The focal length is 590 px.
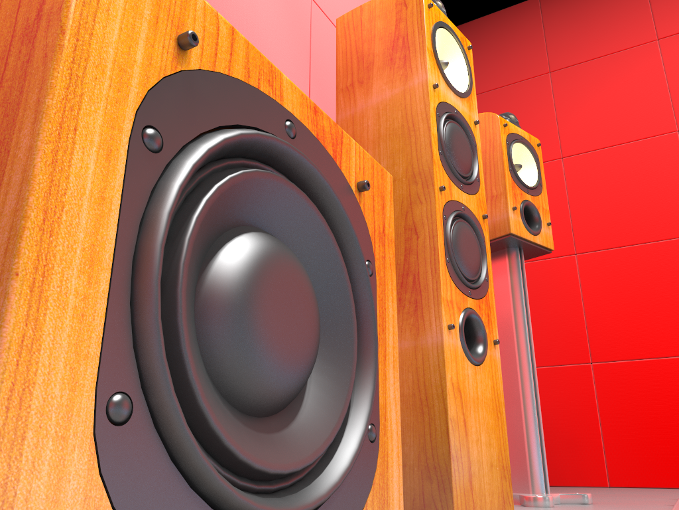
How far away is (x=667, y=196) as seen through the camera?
2.59 m

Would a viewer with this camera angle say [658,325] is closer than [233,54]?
No

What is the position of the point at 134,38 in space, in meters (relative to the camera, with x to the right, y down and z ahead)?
(-0.11, -0.11, 0.30)

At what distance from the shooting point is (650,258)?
100 inches

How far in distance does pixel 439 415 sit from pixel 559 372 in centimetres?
189

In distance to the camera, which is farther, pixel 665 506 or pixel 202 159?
pixel 665 506

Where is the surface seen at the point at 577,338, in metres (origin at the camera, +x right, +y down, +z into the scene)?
(1.05, 0.37, 2.60)

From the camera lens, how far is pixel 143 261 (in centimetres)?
28

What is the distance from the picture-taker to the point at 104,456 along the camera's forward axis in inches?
9.8

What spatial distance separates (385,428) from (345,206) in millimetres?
184

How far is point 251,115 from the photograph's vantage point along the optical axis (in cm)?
39

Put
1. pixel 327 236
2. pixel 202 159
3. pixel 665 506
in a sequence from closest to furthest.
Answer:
pixel 202 159 → pixel 327 236 → pixel 665 506

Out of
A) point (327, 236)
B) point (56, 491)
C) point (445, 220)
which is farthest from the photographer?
point (445, 220)

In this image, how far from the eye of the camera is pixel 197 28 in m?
0.35

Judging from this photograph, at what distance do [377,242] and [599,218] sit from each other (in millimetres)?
2473

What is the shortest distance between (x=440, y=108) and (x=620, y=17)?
237 cm

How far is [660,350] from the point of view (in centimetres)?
243

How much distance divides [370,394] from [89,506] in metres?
0.25

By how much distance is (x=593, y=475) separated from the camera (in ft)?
7.93

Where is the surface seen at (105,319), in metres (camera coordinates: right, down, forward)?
(-0.10, 0.03, 0.26)

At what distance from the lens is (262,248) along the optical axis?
374mm

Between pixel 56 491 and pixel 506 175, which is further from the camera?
pixel 506 175

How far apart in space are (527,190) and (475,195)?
1.70 ft
